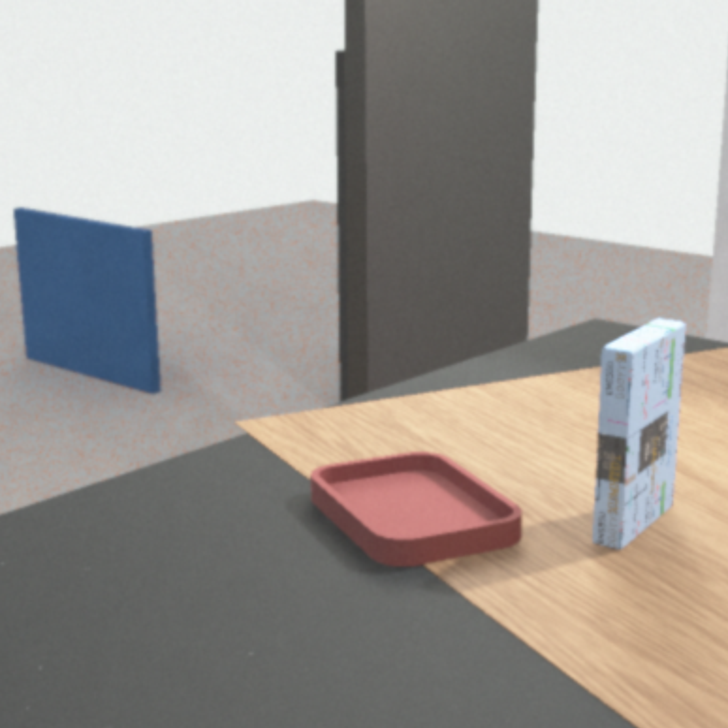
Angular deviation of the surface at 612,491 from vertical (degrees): 0
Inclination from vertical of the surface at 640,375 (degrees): 0
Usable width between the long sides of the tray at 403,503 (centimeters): 6
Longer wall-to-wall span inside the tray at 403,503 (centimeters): 8
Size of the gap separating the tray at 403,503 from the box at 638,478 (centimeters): 3
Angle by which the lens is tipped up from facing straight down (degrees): 75
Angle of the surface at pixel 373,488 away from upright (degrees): 89
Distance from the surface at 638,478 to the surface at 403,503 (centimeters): 10
